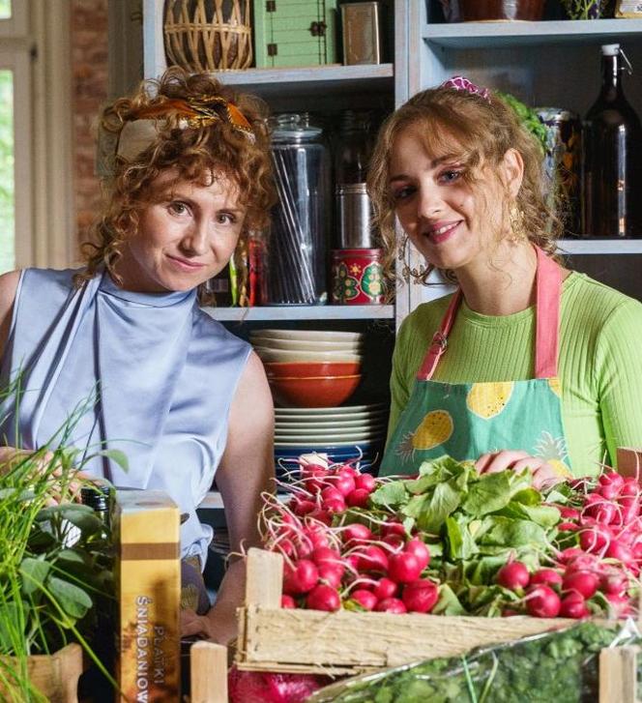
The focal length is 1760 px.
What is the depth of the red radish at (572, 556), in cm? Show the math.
Endpoints: (559, 562), (580, 548)
True span ≈ 2.4 cm
Span in pixels = √((580 − 559)² + (562 − 548)²) = 25 px
Depth = focal length × true span / span in pixels = 1760 × 2.4 / 25 = 169.0 cm
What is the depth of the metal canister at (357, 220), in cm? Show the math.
Endpoints: (355, 183), (358, 249)
True span ≈ 11.6 cm
Span in pixels = √((358 − 355)² + (249 − 183)²) = 66 px
Depth = focal length × true span / span in pixels = 1760 × 11.6 / 66 = 309.3 cm
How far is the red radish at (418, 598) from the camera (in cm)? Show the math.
Endpoints: (401, 596), (439, 596)
True span ≈ 3.4 cm
Span in pixels = 439 − 401 = 38 px
Depth = focal length × true span / span in pixels = 1760 × 3.4 / 38 = 157.5 cm
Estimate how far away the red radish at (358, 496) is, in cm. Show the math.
Endpoints: (345, 498), (369, 498)
True span ≈ 2.7 cm
Span in pixels = 369 − 345 = 24 px
Depth = focal length × true span / span in pixels = 1760 × 2.7 / 24 = 198.0 cm
